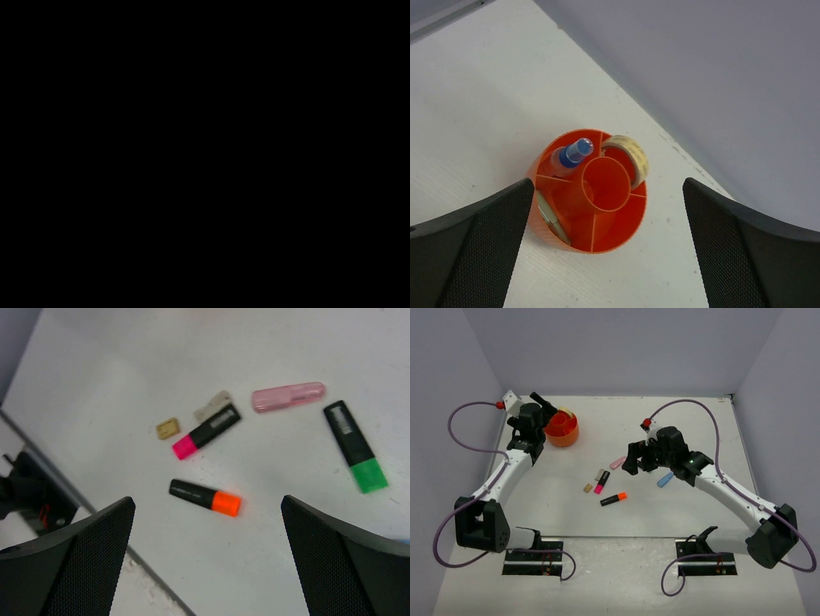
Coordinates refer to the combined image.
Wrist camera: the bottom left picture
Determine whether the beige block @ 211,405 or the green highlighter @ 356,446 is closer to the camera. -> The green highlighter is in front.
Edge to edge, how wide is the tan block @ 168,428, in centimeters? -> 2.4 centimeters, roughly.
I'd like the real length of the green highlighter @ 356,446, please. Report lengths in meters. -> I'd guess 0.103 meters.
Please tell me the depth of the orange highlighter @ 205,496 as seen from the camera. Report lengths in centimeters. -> Its depth is about 33.4 centimeters.
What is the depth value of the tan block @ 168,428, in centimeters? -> Around 36.8 centimeters.
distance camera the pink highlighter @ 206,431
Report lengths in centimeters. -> Close to 34.0 centimeters.
